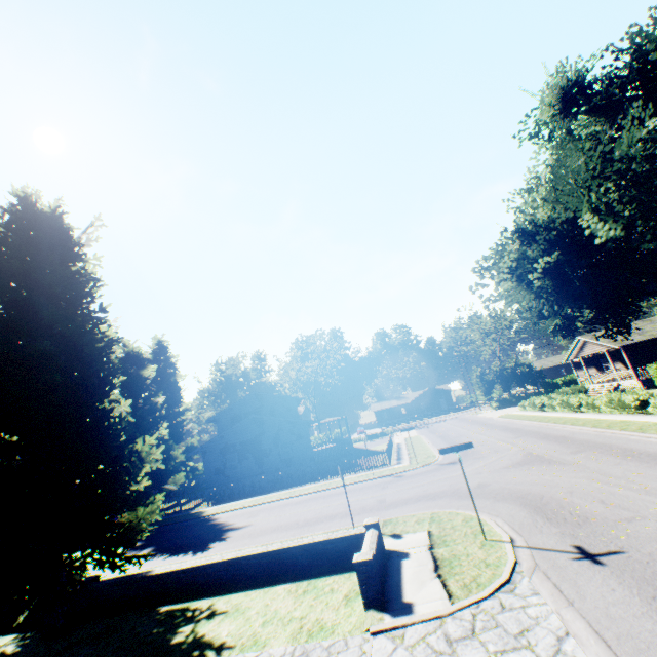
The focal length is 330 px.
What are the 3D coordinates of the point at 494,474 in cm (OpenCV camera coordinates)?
(770, 679, 1526)

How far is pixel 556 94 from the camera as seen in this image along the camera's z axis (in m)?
20.3

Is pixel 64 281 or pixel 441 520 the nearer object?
pixel 441 520

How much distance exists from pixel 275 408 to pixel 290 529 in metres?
28.3

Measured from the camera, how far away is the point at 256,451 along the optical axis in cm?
3156

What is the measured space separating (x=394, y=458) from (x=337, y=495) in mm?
9367

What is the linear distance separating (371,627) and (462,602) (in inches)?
73.8

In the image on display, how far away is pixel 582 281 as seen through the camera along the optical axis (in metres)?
20.2

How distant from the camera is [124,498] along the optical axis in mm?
10562

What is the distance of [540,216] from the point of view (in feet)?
80.0

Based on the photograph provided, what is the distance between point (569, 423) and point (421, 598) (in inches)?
868

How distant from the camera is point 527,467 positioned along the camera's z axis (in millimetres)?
15109

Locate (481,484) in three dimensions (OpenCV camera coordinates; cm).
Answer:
(668, 676, 1429)

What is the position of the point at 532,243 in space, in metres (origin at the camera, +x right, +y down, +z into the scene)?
(14.68, -6.10, 23.67)

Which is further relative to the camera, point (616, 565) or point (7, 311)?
point (7, 311)

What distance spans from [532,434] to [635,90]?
69.1 feet

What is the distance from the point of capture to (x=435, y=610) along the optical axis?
6465mm

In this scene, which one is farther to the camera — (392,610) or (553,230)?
(553,230)

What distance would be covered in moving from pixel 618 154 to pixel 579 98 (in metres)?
8.52

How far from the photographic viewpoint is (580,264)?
1989cm

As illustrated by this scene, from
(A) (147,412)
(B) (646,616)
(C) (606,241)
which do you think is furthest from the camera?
(A) (147,412)

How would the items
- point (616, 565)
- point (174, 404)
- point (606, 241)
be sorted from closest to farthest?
point (616, 565) < point (606, 241) < point (174, 404)

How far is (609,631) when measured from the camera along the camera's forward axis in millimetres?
5039
